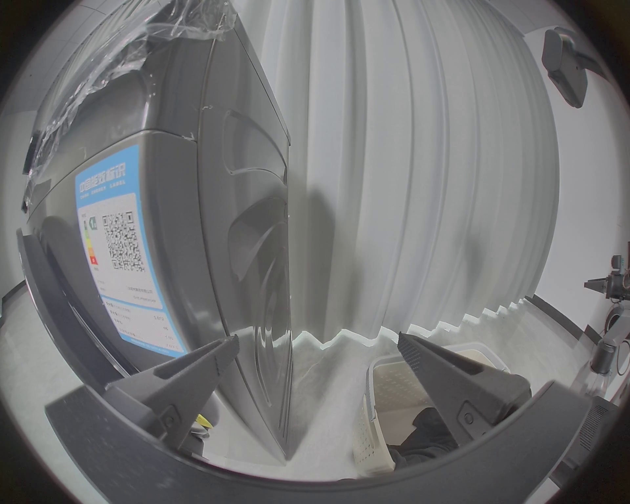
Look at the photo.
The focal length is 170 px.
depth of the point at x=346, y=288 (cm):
72.6
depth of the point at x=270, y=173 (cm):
21.7
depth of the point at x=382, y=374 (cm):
35.4
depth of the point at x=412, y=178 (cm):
60.8
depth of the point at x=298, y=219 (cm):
61.9
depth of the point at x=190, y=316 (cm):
7.3
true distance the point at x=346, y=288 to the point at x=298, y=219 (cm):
35.7
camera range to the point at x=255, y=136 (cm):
14.3
